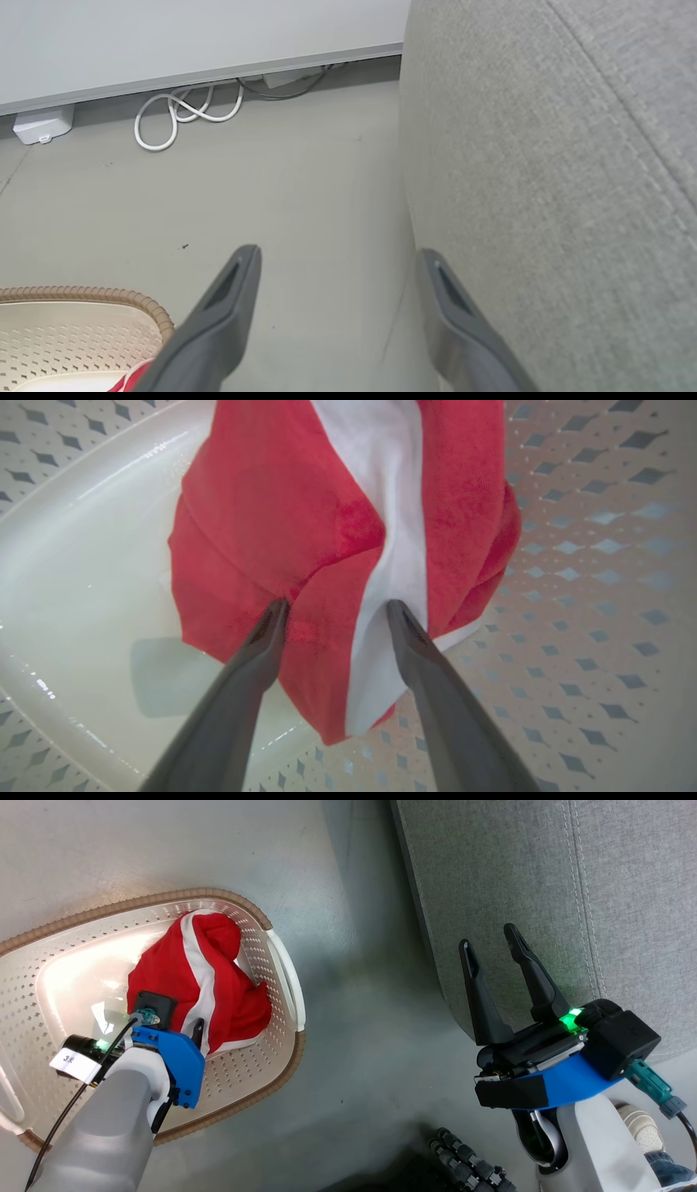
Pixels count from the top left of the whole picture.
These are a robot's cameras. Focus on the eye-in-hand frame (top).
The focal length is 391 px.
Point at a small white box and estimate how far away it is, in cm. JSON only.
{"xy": [45, 125], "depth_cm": 68.5}
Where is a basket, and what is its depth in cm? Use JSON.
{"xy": [16, 297], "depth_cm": 31.6}
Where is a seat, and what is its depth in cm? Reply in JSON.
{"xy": [632, 194], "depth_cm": 10.8}
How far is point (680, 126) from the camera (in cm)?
10.5
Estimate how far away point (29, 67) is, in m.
0.597
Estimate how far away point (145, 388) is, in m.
0.067
